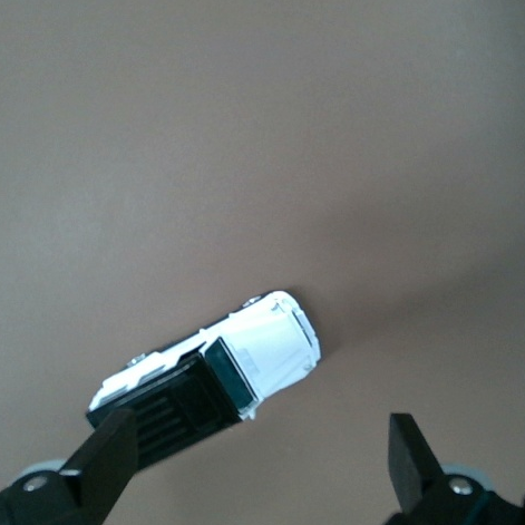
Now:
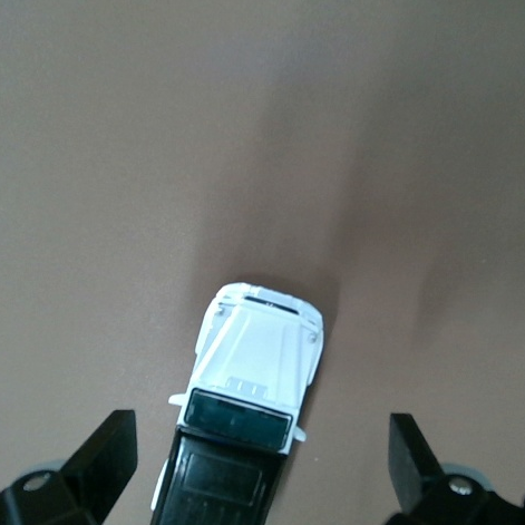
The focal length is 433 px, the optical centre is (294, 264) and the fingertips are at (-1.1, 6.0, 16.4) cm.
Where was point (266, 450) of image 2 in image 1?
[232, 407]
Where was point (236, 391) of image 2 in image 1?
[240, 359]
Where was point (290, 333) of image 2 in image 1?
[299, 354]
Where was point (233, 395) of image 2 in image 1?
[237, 360]
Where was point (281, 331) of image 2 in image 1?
[295, 350]
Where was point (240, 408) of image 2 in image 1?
[234, 371]
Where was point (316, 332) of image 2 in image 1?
[311, 365]
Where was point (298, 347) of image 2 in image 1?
[295, 366]
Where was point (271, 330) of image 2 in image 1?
[291, 344]
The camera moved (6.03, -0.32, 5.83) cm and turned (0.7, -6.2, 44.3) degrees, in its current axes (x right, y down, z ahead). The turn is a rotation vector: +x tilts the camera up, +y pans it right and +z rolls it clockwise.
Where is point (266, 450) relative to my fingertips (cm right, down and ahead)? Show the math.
In image 1: (232, 407)
Lens distortion: small
Without the rotation = (232, 407) rotated by (-0.7, 6.2, -44.3) degrees = (395, 398)
Shift in x = 395 - 266 = 129 px
Pixels from centre = 395 - 294 = 101 px
Depth = (focal length * move right - pixels from centre * move ahead) / shift = (433 * 6.03 - 101 * 5.83) / 129 = (2610.99 - 588.83) / 129 = 2022.16 / 129 = 15.7 cm
Right of the camera = (x - centre x) * depth / focal length = (266 - 294) * 15.7 / 433 = -1.0 cm
Down from the camera = (y - centre y) * depth / focal length = (450 - 264) * 15.7 / 433 = 6.7 cm
From the fingertips = (right, down, depth) - fingertips = (-1.0, 6.7, 15.7) - (-1.1, 6.0, 16.4) = (0.1, 0.7, -0.7) cm
Between the fingers? yes
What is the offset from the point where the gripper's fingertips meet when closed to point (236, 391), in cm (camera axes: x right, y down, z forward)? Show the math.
In image 1: (240, 359)
Lens distortion: small
Without the rotation = (240, 359) rotated by (-0.7, 6.2, -44.3) degrees = (366, 358)
Shift in x = 366 - 236 = 130 px
Pixels from centre = 366 - 294 = 72 px
Depth = (focal length * move right - pixels from centre * move ahead) / shift = (433 * 6.03 - 72 * 5.83) / 130 = (2610.99 - 419.76) / 130 = 2191.23 / 130 = 16.9 cm
Right of the camera = (x - centre x) * depth / focal length = (236 - 294) * 16.9 / 433 = -2.3 cm
Down from the camera = (y - centre y) * depth / focal length = (391 - 264) * 16.9 / 433 = 5.0 cm
From the fingertips = (right, down, depth) - fingertips = (-2.3, 5.0, 16.9) - (-1.1, 6.0, 16.4) = (-1.2, -1.0, 0.5) cm
Between the fingers? maybe
